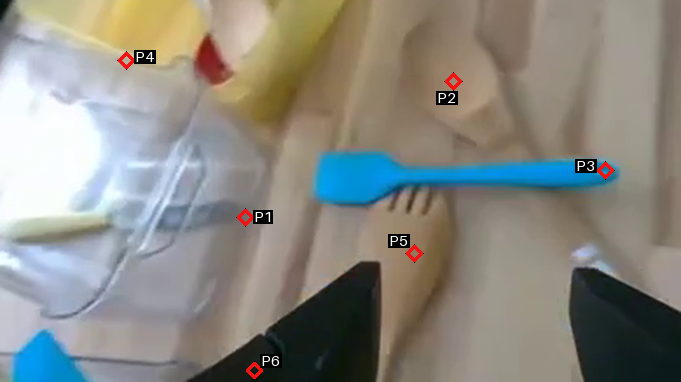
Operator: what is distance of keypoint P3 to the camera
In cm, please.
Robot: 32.7cm
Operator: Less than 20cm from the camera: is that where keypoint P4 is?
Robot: no
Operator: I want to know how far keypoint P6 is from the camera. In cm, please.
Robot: 6.8cm
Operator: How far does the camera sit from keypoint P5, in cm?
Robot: 37.3cm
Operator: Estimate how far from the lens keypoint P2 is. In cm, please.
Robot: 40.8cm
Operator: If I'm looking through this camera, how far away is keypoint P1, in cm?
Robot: 43.4cm
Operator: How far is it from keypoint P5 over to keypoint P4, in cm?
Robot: 33.6cm
